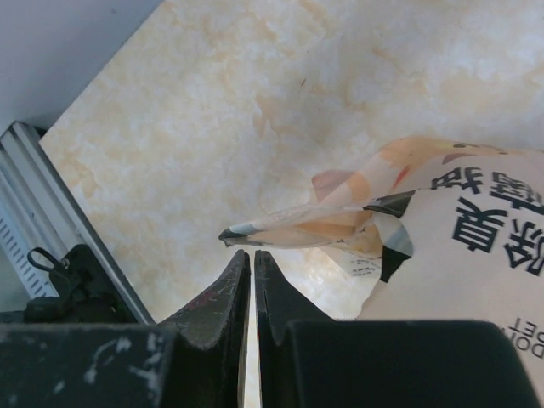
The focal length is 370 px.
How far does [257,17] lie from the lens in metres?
0.421

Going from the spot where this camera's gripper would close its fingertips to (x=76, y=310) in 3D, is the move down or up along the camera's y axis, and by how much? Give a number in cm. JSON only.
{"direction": "down", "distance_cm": 9.5}

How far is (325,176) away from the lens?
39.1 cm

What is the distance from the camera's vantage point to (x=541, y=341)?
173 mm

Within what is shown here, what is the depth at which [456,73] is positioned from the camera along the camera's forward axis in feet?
1.183

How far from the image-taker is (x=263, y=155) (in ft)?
1.349

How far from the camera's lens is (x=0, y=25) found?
1.329ft

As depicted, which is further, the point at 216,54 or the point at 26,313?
the point at 216,54

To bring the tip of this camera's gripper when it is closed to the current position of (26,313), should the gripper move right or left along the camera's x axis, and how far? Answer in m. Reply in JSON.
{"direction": "left", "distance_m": 0.226}

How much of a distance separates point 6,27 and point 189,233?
31.6 centimetres

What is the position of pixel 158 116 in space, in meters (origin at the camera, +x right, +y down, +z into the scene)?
(-0.141, -0.108, 0.451)

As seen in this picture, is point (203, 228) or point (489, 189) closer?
point (489, 189)

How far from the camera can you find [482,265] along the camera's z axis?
172 millimetres

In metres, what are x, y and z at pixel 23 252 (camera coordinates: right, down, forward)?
(-0.346, 0.068, 0.499)

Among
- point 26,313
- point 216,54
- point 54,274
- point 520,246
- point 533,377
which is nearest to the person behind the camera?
point 533,377

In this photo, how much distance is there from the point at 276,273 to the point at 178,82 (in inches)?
15.34

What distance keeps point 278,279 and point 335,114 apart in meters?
0.313

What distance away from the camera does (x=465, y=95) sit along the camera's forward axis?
0.357 m

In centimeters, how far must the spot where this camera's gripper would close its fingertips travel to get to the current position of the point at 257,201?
26.4

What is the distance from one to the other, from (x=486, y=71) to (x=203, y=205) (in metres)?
0.322

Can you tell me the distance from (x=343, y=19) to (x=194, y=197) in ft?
0.841

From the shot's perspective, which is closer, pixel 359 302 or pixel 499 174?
pixel 499 174

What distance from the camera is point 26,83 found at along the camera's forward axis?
482 millimetres

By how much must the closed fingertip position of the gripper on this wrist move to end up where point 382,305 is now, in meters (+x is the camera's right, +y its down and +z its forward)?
(0.062, 0.029, 0.033)

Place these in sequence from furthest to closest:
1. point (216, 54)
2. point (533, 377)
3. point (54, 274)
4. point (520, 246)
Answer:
point (54, 274) > point (216, 54) > point (520, 246) > point (533, 377)

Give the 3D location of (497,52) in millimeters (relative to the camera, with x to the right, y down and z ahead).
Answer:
(214, -144, 351)

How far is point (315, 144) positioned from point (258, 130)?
0.067 meters
